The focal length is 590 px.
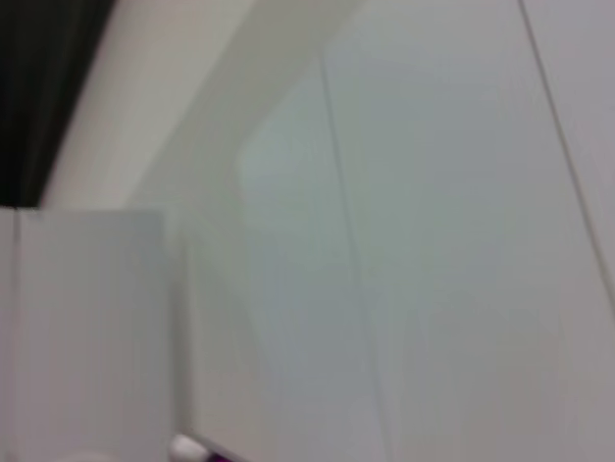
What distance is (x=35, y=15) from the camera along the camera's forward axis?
215.7cm

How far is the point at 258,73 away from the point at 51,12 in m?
1.427

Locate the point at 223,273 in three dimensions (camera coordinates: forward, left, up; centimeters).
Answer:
(115.5, 16.4, -8.2)

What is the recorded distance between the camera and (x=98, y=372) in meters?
1.177

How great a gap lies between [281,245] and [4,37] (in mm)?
1782

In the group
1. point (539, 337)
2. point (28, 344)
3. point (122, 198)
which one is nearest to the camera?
point (539, 337)

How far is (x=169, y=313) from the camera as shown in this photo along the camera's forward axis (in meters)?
1.285

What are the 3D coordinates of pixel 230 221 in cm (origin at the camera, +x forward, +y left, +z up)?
(114.5, 14.9, 1.9)

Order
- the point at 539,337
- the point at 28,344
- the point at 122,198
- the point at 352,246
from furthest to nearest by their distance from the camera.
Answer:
the point at 122,198 > the point at 28,344 > the point at 352,246 > the point at 539,337

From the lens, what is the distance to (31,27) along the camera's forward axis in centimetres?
217.8

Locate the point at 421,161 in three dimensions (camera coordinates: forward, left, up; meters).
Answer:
(0.740, -0.142, 0.087)

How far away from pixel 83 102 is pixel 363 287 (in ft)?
5.221

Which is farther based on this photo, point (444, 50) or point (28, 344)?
point (28, 344)

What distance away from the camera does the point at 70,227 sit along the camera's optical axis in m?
1.231

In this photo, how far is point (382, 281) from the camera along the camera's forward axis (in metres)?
0.786

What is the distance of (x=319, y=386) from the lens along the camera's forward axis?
882 mm

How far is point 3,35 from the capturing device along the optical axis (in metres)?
2.206

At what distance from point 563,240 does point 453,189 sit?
0.152 metres

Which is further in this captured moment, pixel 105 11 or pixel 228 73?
pixel 105 11

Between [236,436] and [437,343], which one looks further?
[236,436]

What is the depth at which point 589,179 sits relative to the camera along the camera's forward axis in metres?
0.561

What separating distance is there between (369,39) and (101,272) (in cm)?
73.4

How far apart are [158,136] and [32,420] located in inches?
27.69
